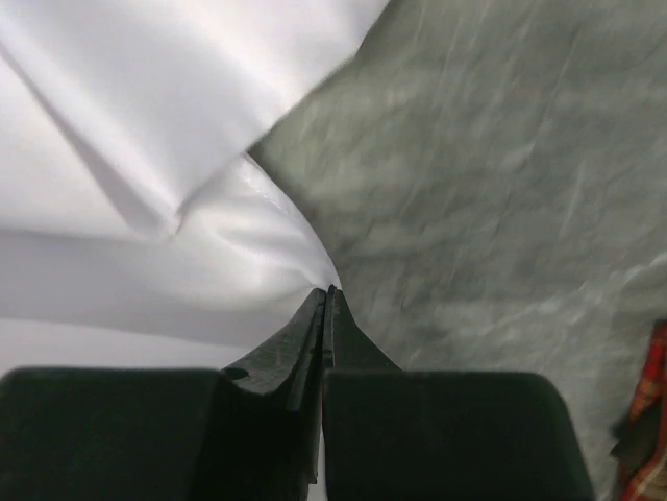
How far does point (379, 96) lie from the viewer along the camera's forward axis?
0.453 feet

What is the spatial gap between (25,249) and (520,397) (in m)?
0.192

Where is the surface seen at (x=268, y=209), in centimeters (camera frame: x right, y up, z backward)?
(-2.7, 1.4, -15.0)

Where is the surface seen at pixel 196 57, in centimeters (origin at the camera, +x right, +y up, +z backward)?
(-4.7, 6.1, -13.1)

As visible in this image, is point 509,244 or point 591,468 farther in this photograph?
point 591,468

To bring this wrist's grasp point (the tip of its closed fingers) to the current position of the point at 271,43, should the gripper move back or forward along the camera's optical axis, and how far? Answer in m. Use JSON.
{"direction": "back", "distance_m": 0.022}

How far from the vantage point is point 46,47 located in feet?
0.425

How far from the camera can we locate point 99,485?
29mm

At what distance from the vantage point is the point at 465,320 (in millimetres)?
173

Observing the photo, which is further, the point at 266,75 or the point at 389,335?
the point at 389,335

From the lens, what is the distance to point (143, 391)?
1.29 inches

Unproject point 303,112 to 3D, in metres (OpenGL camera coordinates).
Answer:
(-0.013, 0.046, -0.140)

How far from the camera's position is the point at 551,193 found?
15.2cm

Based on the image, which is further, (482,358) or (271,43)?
(482,358)

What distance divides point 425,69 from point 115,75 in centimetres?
10.2

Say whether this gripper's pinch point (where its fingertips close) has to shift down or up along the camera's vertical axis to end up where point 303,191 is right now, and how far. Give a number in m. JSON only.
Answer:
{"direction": "up", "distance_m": 0.039}

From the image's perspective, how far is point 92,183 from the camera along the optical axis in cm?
14.7

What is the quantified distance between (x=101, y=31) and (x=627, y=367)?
247 millimetres

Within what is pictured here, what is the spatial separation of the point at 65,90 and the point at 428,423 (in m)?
0.157

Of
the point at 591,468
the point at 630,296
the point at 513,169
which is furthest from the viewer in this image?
the point at 591,468

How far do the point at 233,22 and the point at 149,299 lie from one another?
110 mm

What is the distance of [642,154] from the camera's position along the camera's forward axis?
0.147 m

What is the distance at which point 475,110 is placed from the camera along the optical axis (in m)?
0.140

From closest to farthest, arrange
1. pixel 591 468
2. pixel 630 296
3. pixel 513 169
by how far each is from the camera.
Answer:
pixel 513 169
pixel 630 296
pixel 591 468

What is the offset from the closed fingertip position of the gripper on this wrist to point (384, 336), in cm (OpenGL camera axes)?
(2.3, -1.9, -2.7)

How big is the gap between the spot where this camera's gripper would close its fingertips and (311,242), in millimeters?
22

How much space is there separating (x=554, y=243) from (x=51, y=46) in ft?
0.623
